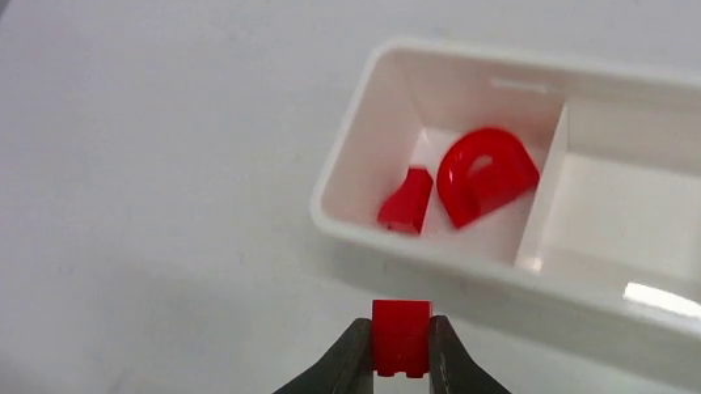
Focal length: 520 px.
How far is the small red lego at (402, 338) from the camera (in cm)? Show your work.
Real size: about 2.0 cm
Edges: (402, 300), (402, 371)
Size in the image = 371 - 300 = 71 px
Distance = focal length * real size / size in the image = 520 * 2.0 / 71 = 14.6 cm
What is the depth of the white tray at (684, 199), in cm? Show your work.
Real size: about 12.0 cm
Edges: (566, 340), (650, 71)
Size in the image = sqrt((650 - 566)^2 + (340 - 71)^2) = 282 px
Distance = focal length * real size / size in the image = 520 * 12.0 / 282 = 22.1 cm
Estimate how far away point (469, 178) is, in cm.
25.2
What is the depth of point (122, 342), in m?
0.309
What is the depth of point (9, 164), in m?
0.381
